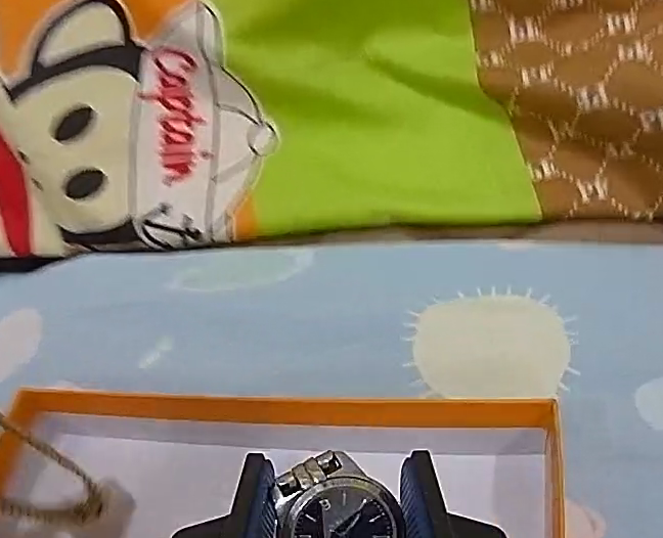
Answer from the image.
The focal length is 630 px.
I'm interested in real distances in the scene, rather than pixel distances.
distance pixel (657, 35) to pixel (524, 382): 19.5 cm.
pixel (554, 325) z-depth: 24.2 cm.
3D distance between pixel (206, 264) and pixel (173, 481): 12.4 cm.
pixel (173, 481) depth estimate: 22.3 cm.
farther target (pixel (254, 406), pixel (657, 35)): Pixel (657, 35).
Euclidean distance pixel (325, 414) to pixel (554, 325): 10.0 cm.
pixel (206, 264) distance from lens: 31.7 cm.
